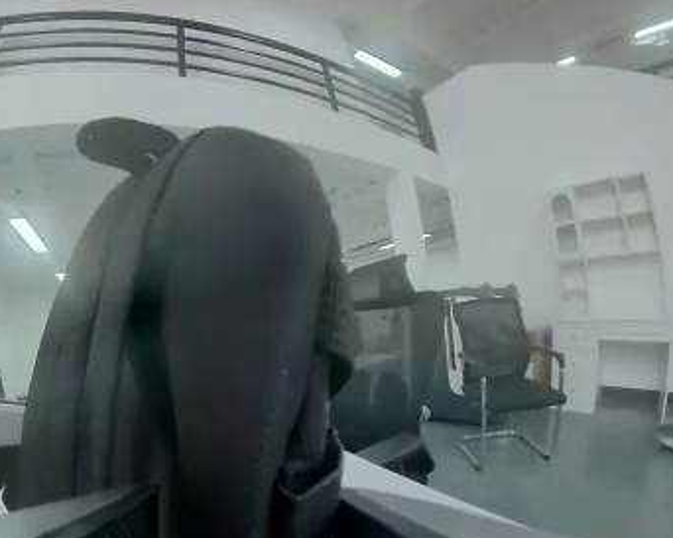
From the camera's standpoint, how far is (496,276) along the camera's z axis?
3.005m

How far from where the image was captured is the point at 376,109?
3244 mm

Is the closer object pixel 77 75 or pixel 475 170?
pixel 77 75

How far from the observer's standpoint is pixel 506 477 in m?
1.408

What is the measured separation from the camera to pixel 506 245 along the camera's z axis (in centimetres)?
293.4

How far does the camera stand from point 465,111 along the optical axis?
3219mm

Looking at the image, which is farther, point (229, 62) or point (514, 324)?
point (229, 62)

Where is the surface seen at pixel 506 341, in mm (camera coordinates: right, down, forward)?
(1077, 405, 1806)

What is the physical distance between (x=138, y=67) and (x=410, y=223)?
104.51 inches

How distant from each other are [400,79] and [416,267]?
2499 mm

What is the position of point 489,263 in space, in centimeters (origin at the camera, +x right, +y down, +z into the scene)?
(155.0, -9.6, 307.6)

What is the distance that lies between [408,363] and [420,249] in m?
2.160

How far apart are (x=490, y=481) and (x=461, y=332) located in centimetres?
88.4

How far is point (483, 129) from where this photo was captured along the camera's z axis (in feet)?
10.107

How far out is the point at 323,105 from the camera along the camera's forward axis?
2778 mm

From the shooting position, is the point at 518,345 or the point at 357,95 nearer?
the point at 518,345

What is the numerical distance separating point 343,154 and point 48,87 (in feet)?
7.291

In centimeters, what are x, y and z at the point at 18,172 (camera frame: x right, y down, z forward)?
(-243.1, -96.6, 152.9)

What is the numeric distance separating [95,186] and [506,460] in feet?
12.534

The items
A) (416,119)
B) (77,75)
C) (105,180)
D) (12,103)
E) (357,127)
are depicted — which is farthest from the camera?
(416,119)

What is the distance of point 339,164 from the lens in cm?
276.0

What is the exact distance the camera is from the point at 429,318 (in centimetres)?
97.1

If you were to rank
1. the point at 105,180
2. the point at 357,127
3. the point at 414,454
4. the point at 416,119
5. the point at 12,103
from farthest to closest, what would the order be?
1. the point at 416,119
2. the point at 357,127
3. the point at 105,180
4. the point at 12,103
5. the point at 414,454
